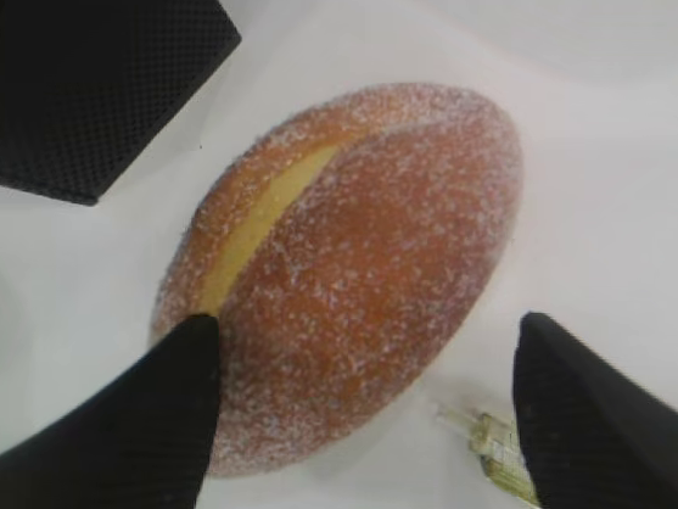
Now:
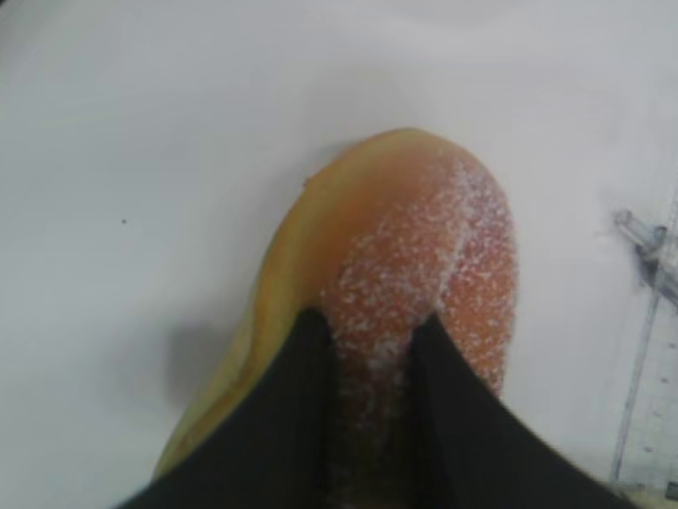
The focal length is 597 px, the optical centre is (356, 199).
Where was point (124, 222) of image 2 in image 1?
hidden
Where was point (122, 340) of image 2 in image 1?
hidden
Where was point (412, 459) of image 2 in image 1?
on the gripper
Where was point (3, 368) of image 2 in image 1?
hidden
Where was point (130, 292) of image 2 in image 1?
hidden
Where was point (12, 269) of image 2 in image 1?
hidden
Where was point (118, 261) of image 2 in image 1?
hidden
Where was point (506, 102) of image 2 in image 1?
[670, 163]
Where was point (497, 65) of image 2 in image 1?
[659, 126]
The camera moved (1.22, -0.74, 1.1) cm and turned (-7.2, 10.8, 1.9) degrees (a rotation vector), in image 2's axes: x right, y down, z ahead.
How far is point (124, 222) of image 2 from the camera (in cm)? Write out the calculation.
Match in image 1: hidden, so can't triangulate
Depth by eye ≈ 16.2 cm
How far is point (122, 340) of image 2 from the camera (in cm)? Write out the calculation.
Match in image 1: hidden, so can't triangulate
Depth by eye ≈ 16.1 cm
